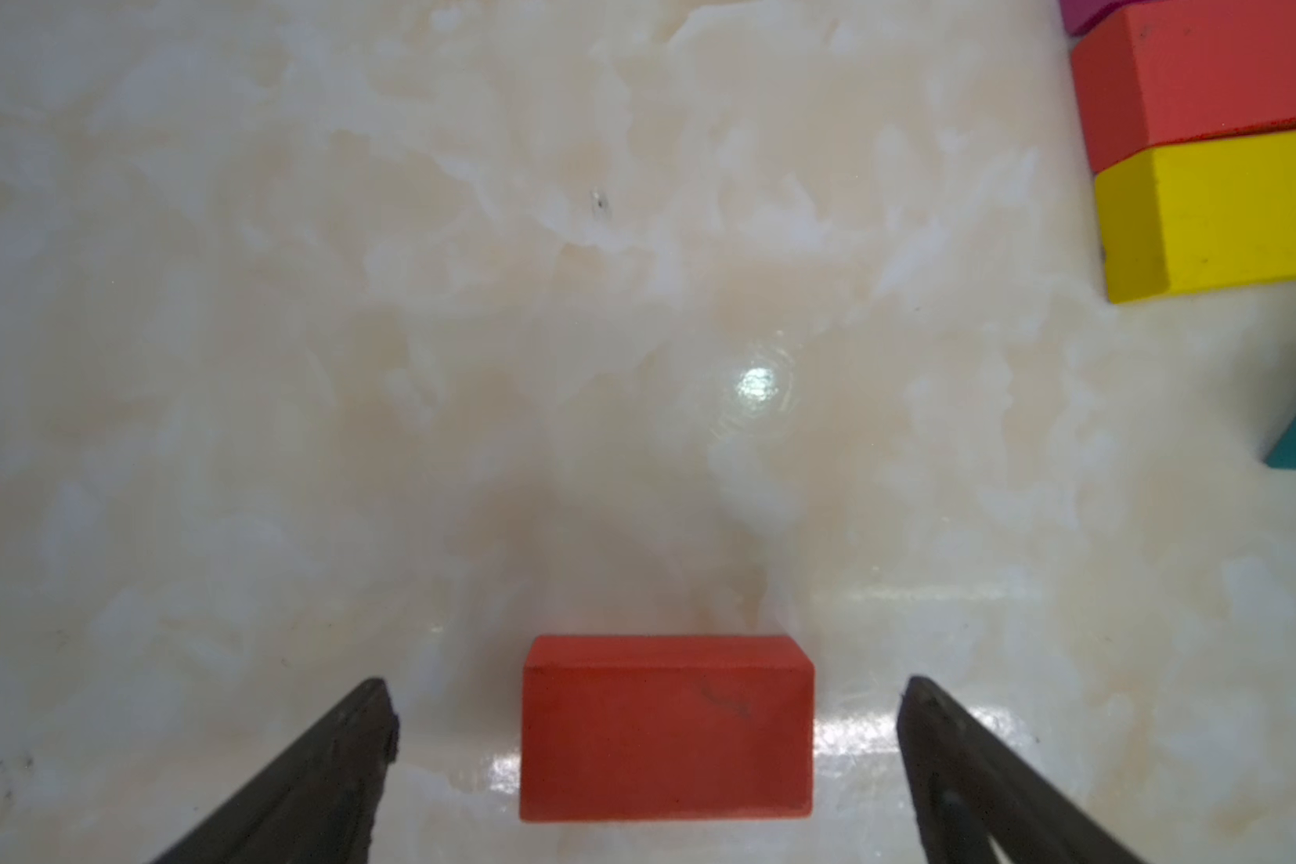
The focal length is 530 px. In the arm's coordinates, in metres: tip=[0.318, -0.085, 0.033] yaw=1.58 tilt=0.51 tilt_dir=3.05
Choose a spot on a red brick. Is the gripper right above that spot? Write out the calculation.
Red brick: pixel (666, 727)
Where the gripper would land: (647, 681)
Gap right in the picture ≈ 0.004 m
Gap up in the picture ≈ -0.008 m
Picture right, in the arm's axes = (cos(yaw), sin(yaw)) = (cos(1.58), sin(1.58)) = (-0.009, 1.000)
Picture up, in the arm's axes = (-sin(yaw), cos(yaw)) = (-1.000, -0.009)
Move = gap right * picture right + gap up * picture up = 0.004 * (-0.009, 1.000) + (-0.008) * (-1.000, -0.009) = (0.008, 0.004) m
New position = tip + move = (0.318, -0.085) + (0.008, 0.004) = (0.326, -0.081) m
Distance to move = sqrt(0.008^2 + 0.004^2) = 0.009 m
Lined up (within 0.02 m)? 0.009 < 0.02, so yes
